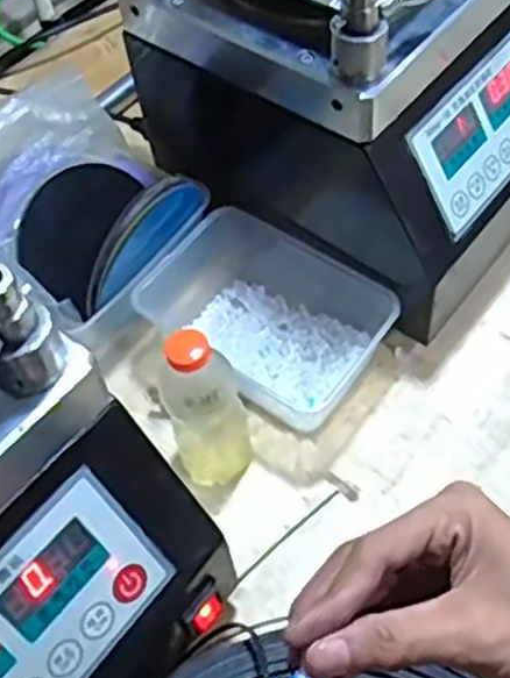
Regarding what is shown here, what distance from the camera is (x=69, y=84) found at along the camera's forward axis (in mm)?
660

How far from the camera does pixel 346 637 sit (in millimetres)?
334

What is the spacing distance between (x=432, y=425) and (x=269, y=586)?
0.17m

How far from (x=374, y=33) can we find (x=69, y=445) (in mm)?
286

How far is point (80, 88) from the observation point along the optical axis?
2.171 feet

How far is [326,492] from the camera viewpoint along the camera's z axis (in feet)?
1.98

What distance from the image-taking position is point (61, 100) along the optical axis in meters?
0.66

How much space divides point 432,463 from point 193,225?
260mm

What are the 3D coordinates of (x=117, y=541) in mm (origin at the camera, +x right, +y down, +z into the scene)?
(-70, 102, 443)

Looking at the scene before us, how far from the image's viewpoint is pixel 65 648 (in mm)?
432

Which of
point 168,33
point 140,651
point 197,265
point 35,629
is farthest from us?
point 197,265

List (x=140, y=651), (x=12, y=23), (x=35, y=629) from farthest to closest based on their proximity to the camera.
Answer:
(x=12, y=23) → (x=140, y=651) → (x=35, y=629)

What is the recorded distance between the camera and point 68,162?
2.200ft

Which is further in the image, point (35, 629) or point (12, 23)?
point (12, 23)

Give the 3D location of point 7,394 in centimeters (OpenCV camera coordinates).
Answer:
(-11.1, 2.5, 38.8)

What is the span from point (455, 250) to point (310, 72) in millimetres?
165

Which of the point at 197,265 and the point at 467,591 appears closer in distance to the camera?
the point at 467,591

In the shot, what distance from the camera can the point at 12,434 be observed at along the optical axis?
389mm

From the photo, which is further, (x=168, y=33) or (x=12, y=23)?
(x=12, y=23)

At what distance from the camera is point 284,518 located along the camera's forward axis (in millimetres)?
596

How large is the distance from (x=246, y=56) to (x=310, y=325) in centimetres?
22.6

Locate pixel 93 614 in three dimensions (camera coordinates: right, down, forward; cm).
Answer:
(-8.0, 13.8, 44.0)

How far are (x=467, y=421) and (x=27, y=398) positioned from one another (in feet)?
1.16
